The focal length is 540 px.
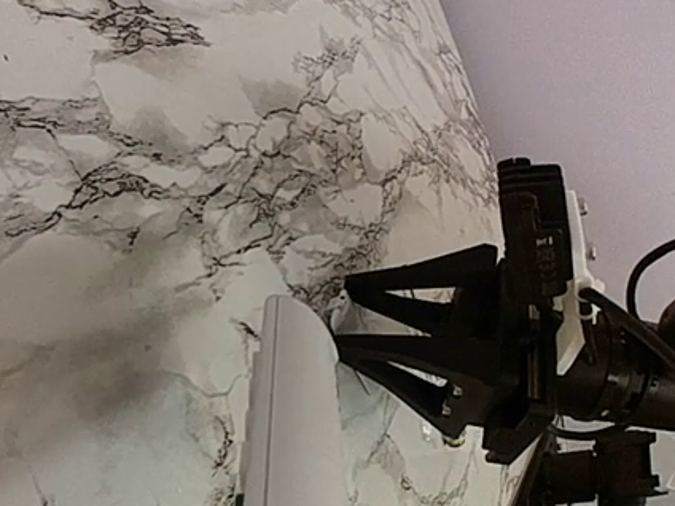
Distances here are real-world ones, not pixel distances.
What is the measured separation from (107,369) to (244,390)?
0.06 metres

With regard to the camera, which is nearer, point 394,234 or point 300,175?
point 300,175

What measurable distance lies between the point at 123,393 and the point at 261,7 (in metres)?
0.23

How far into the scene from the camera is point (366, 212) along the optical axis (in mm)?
333

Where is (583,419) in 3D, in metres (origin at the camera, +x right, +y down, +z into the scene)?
(0.126, 0.081, 0.244)

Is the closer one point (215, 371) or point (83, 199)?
point (83, 199)

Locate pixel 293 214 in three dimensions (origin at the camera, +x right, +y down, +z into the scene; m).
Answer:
(-0.021, -0.019, 0.264)

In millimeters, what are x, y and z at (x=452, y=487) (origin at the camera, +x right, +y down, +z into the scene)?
(84, 165, 351)

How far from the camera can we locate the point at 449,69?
63.8 centimetres

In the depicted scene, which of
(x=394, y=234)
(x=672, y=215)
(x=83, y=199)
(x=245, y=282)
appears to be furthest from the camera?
(x=672, y=215)

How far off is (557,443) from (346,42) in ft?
1.70

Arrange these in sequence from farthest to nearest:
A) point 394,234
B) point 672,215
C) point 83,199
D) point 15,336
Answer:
point 672,215, point 394,234, point 83,199, point 15,336

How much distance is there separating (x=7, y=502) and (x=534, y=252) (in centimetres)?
18.3

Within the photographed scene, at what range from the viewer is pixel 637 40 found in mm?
637

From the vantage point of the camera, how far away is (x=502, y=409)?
22.8 centimetres

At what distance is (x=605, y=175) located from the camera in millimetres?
678

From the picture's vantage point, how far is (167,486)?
159 mm

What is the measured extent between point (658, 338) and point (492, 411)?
0.09m

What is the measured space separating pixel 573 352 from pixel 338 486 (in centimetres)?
17.1

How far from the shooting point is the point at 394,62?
459 millimetres

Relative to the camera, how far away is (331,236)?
0.29 metres

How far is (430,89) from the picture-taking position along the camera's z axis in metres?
0.54

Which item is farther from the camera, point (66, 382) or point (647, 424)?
point (647, 424)
